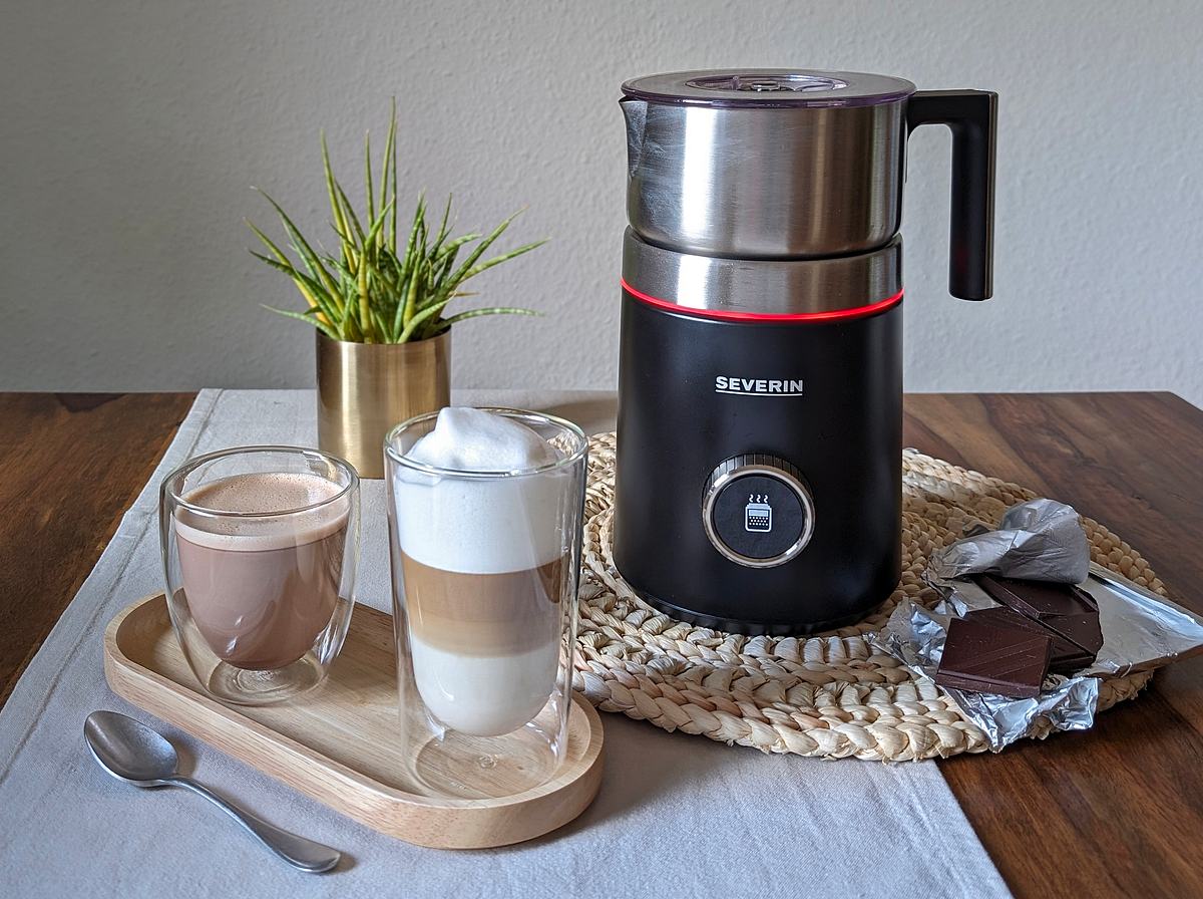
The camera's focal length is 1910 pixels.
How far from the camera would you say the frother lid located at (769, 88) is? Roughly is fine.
927 millimeters
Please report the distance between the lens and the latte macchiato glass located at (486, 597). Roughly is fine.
792 millimeters
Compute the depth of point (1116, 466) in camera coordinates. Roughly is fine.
1239 millimeters
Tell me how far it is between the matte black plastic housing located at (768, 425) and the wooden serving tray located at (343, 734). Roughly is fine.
248 millimeters
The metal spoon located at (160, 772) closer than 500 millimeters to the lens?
no
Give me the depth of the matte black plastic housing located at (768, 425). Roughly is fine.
915 millimeters
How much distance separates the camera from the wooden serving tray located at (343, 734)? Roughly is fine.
855 millimeters
